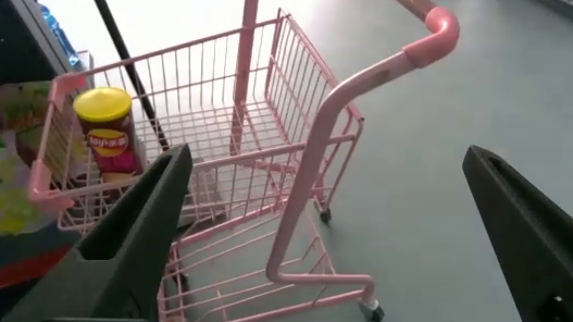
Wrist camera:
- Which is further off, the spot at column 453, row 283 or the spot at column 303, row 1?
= spot at column 303, row 1
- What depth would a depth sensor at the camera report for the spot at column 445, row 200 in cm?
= 134
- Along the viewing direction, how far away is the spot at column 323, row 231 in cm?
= 126
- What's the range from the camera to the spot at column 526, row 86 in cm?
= 182
